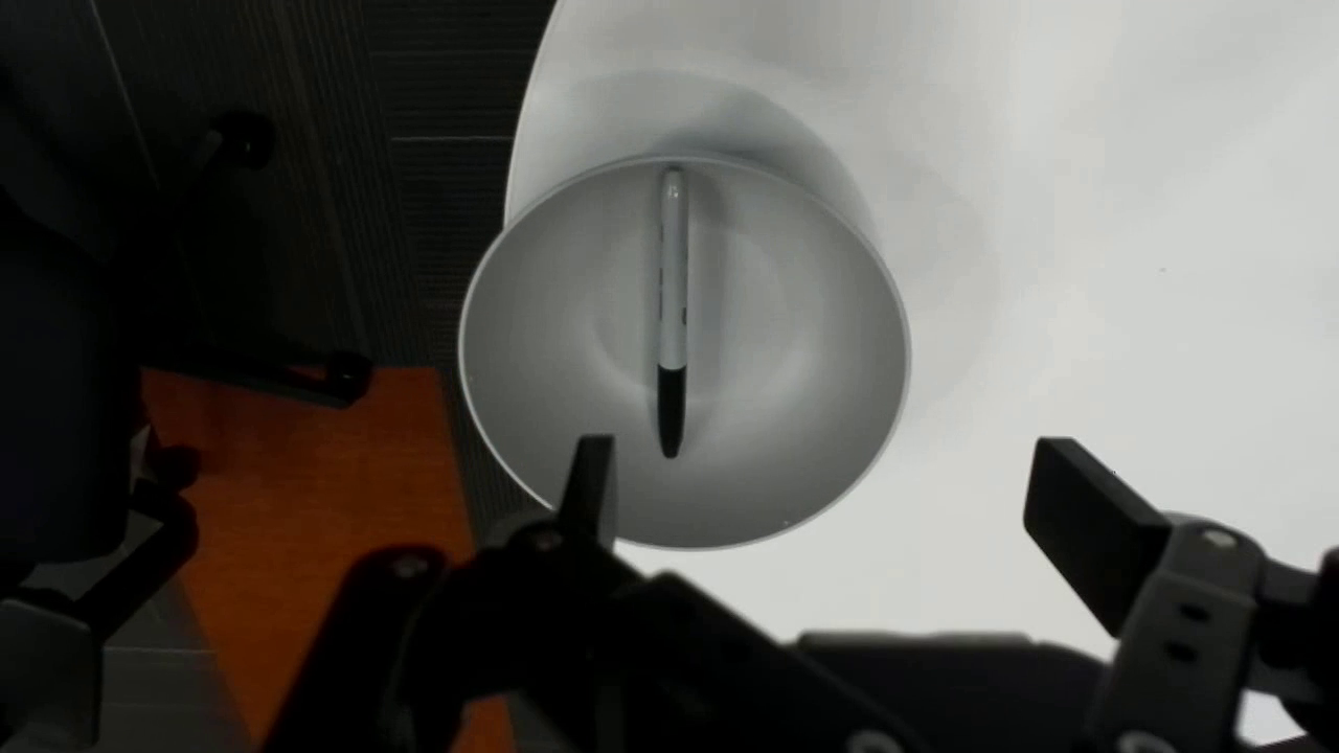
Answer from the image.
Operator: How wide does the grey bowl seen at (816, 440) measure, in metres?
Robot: 0.17 metres
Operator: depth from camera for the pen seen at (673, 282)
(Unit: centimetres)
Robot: 32 centimetres
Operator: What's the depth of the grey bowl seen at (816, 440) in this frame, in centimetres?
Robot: 34 centimetres
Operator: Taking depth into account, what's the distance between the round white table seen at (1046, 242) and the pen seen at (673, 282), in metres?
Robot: 0.16 metres
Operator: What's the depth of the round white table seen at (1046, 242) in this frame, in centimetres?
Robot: 33 centimetres
